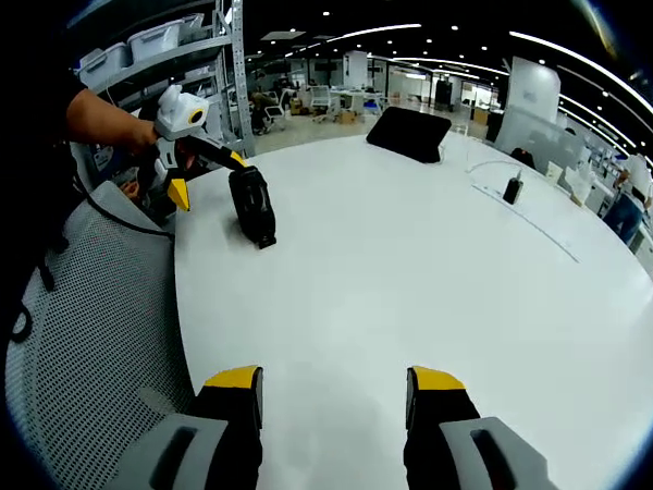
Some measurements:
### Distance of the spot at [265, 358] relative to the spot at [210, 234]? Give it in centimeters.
21.6

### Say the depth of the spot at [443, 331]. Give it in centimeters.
18.7

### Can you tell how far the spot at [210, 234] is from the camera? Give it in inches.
12.4

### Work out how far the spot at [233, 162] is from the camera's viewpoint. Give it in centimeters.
36.9

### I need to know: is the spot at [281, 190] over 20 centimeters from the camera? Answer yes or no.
yes

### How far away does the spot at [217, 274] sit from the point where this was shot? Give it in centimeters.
25.4

